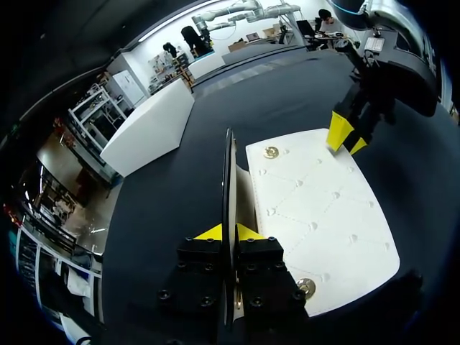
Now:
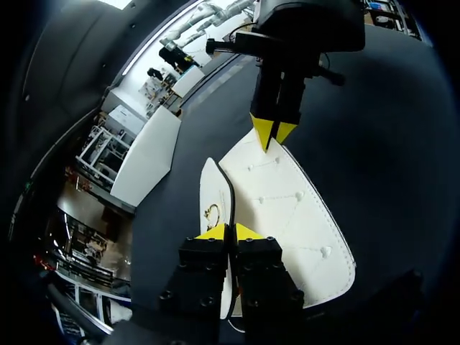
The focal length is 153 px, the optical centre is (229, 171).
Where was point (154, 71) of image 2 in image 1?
[170, 46]
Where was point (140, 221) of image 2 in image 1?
[128, 193]
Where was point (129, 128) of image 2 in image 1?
[128, 95]
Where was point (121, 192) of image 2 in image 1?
[113, 156]
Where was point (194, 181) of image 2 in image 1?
[212, 165]
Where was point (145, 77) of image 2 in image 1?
[159, 50]
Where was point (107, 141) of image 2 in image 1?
[103, 102]
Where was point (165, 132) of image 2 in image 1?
[179, 106]
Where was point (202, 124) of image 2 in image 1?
[223, 110]
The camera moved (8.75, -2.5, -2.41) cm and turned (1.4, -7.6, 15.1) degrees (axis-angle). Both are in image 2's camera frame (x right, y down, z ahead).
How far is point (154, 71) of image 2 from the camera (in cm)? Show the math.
Same point in image 1: (170, 46)
Lens distortion: too large to triangulate
Depth: about 345.8 cm
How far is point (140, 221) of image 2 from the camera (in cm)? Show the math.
Same point in image 1: (128, 193)
Lens distortion: too large to triangulate
Depth: about 48.5 cm
